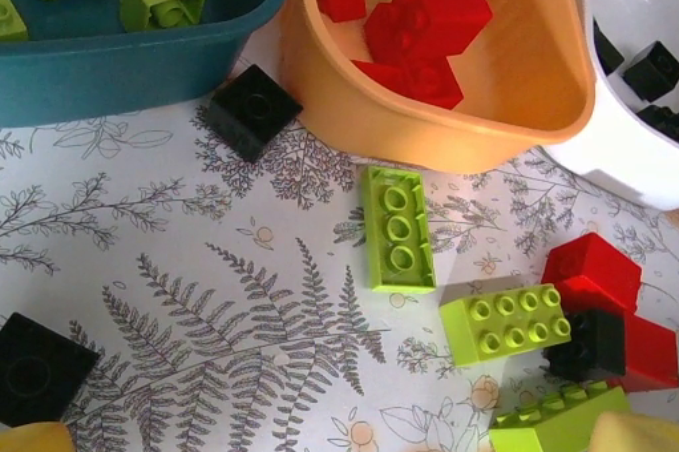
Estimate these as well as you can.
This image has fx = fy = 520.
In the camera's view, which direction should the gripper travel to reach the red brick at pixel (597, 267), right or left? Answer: right
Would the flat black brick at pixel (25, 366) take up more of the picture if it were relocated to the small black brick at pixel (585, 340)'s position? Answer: no
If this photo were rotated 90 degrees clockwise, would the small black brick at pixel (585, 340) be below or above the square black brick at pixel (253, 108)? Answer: below
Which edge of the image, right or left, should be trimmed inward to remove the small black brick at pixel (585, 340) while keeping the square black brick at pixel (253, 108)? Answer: right
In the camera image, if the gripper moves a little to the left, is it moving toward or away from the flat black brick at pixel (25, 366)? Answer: toward
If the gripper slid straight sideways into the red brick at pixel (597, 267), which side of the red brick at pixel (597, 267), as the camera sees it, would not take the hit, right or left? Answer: right
